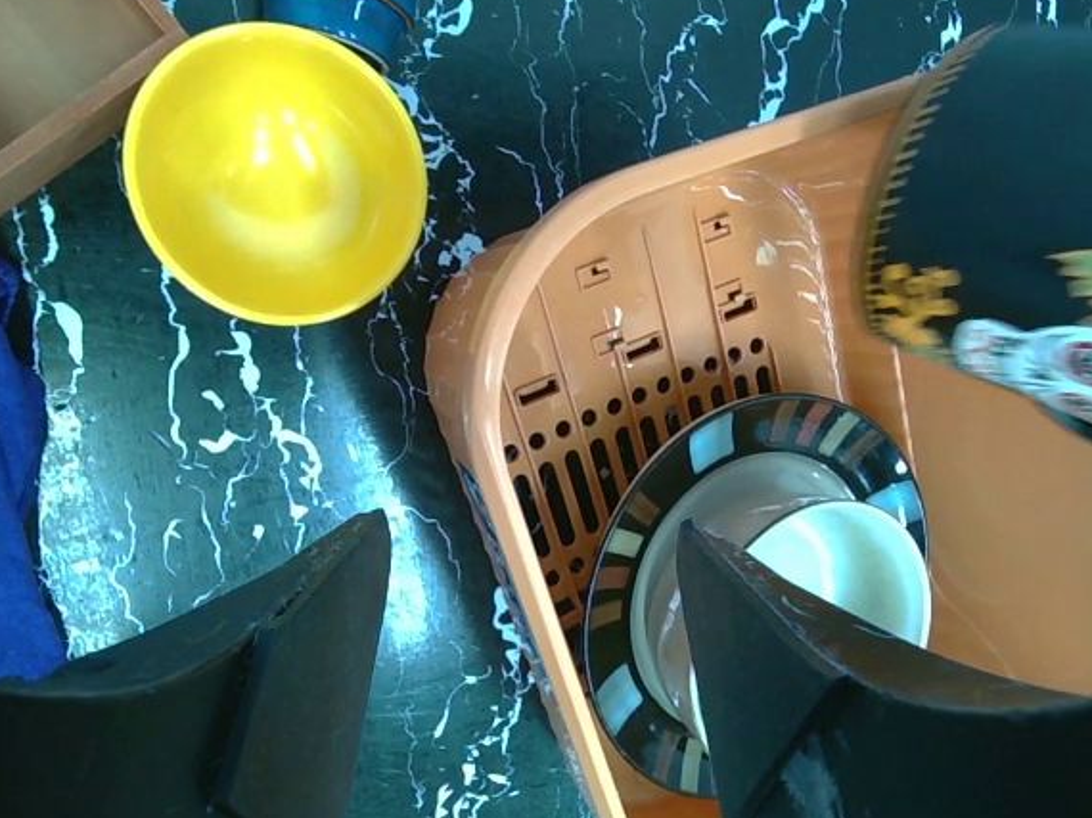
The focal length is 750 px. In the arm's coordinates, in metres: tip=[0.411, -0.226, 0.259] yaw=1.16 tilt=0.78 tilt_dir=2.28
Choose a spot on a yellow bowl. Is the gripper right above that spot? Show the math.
Yellow bowl: pixel (273, 161)
Spot straight below the gripper: (347, 394)
Offset right in the picture ≈ -0.033 m
Offset up in the picture ≈ 0.102 m
Picture right, in the arm's axes = (cos(yaw), sin(yaw)) = (cos(1.16), sin(1.16)) = (0.399, 0.917)
Picture up, in the arm's axes = (-sin(yaw), cos(yaw)) = (-0.917, 0.399)
Move = offset right × picture right + offset up × picture up = -0.033 × (0.399, 0.917) + 0.102 × (-0.917, 0.399) = (-0.107, 0.010) m
Target = tip + move = (0.411, -0.226) + (-0.107, 0.010) = (0.304, -0.216) m
Length of the move = √((-0.107)² + 0.010²) = 0.107 m
Lined up (within 0.02 m)? 0.107 ≥ 0.02, so no
